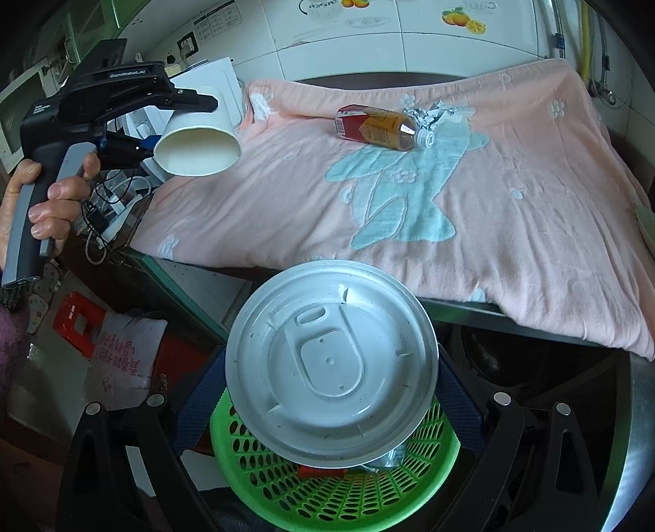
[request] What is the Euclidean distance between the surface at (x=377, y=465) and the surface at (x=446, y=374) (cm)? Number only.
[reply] 25.9
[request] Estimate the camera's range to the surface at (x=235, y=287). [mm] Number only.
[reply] 727
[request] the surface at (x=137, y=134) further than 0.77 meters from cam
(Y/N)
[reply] N
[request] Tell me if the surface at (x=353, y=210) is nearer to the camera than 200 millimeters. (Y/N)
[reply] N
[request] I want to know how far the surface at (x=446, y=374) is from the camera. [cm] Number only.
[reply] 9.0
